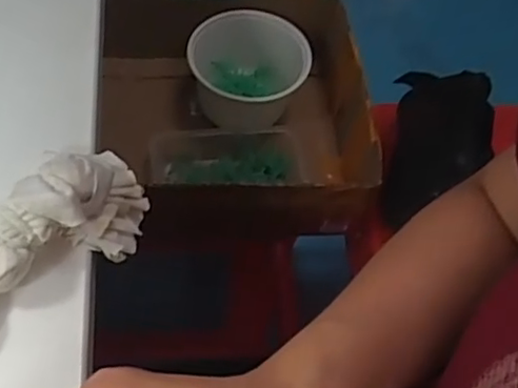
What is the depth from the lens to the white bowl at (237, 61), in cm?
74.1
